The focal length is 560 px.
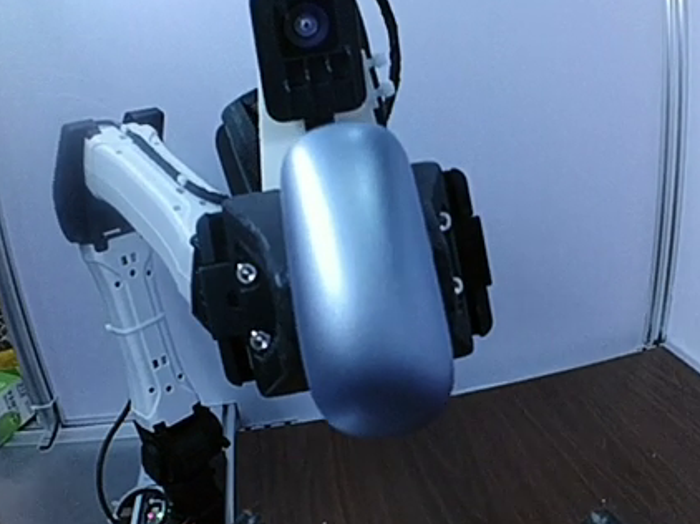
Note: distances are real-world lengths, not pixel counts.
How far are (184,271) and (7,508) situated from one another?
1.770 feet

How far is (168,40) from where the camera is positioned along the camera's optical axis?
2.086 ft

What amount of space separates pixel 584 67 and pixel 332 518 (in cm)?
68.9

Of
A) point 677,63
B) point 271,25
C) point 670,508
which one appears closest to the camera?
point 271,25

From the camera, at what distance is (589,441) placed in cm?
65.5

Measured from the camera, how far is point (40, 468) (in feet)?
2.241

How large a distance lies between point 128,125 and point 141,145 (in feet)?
0.127

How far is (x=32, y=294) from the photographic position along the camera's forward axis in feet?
2.335

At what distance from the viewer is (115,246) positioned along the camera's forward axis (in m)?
0.491

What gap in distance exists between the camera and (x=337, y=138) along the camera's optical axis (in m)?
0.105

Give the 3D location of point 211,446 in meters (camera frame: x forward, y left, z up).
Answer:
(0.566, 0.150, -0.195)

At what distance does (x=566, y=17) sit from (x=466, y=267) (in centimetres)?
66.3

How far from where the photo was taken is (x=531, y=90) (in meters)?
0.730

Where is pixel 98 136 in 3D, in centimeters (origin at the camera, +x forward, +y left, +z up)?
(41.7, 20.4, 9.8)

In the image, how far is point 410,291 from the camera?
94mm

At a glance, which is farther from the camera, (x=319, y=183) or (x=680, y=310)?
(x=680, y=310)

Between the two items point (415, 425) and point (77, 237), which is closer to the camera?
point (415, 425)

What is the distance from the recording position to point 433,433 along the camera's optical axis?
721mm

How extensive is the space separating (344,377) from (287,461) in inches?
25.80

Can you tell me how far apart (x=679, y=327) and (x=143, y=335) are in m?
0.825

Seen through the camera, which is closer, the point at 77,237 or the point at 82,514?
the point at 77,237

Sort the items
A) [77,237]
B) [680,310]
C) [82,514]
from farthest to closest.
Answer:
[680,310] > [82,514] > [77,237]

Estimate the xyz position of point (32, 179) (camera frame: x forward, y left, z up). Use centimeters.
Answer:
(66.3, 42.4, 10.4)
